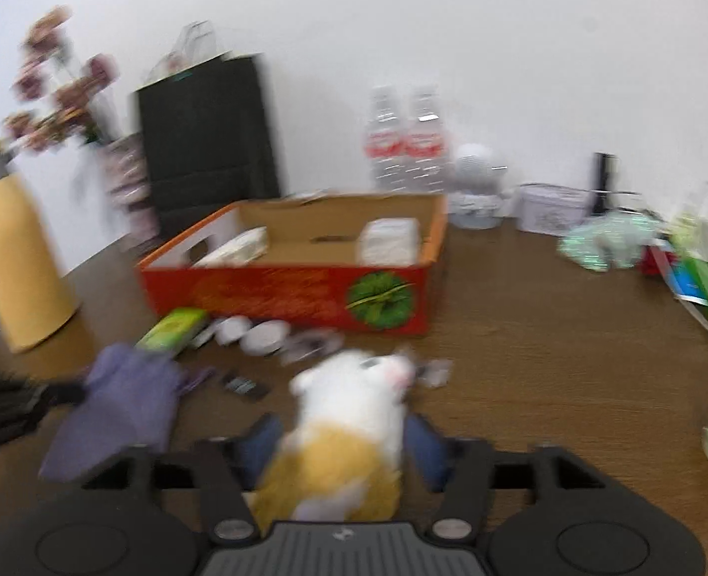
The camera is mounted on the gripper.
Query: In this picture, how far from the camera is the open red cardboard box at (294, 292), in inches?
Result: 13.2in.
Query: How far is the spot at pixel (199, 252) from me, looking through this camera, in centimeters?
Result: 48.7cm.
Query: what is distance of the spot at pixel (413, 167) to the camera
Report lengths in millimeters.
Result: 565mm.
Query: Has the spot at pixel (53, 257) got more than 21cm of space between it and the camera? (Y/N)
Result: Y.
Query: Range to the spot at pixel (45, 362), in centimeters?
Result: 35.8cm.
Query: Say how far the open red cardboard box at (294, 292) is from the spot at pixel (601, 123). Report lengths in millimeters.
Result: 562mm.
